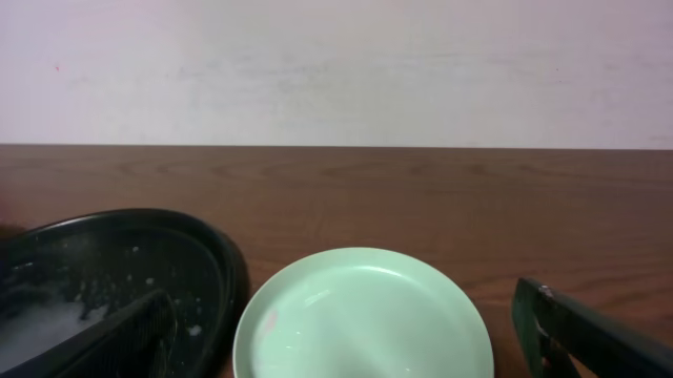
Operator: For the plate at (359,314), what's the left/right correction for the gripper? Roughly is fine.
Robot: Right 22 millimeters
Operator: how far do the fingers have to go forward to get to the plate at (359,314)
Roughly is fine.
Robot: About 154 millimeters
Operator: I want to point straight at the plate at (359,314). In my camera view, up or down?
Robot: Down
